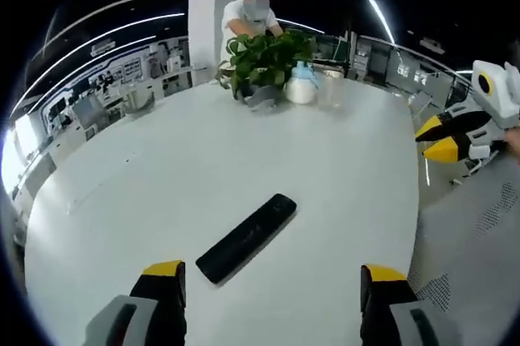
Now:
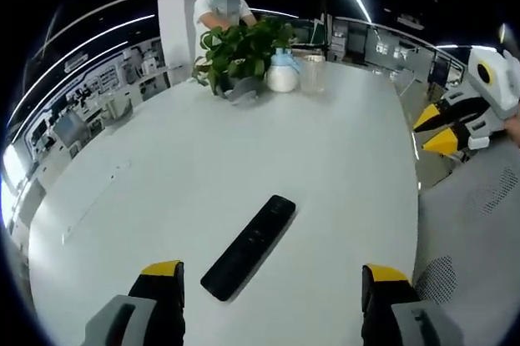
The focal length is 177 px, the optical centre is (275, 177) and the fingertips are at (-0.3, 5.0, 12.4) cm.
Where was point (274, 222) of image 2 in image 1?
[274, 218]
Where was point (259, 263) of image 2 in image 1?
[255, 254]
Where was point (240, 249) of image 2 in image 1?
[239, 238]
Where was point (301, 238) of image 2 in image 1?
[297, 236]
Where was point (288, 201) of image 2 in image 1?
[290, 200]
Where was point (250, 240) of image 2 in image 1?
[250, 231]
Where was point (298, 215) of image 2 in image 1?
[298, 214]
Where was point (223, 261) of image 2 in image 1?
[221, 246]
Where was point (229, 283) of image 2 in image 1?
[224, 268]
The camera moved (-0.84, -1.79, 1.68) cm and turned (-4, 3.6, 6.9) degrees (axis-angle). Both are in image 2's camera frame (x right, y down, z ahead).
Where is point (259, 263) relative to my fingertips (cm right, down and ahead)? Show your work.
In image 1: (255, 254)
Lens distortion: too large to triangulate
Depth ≈ 18.6 cm
Right of the camera ≈ -1.9 cm
Down from the camera ≈ 9.9 cm
Offset = (right, down, depth) - fingertips = (-1.9, 9.9, 18.6) - (-0.3, 5.0, 12.4) = (-1.6, 4.9, 6.2) cm
Is that point where the fingertips would close? no
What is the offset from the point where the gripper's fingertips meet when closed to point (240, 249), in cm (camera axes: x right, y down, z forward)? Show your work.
In image 1: (239, 238)
Lens distortion: too large to triangulate
Depth ≈ 18.6 cm
Right of the camera ≈ -3.9 cm
Down from the camera ≈ 8.2 cm
Offset = (right, down, depth) - fingertips = (-3.9, 8.2, 18.6) - (-0.3, 5.0, 12.4) = (-3.6, 3.2, 6.2) cm
Is that point where the fingertips would close? no
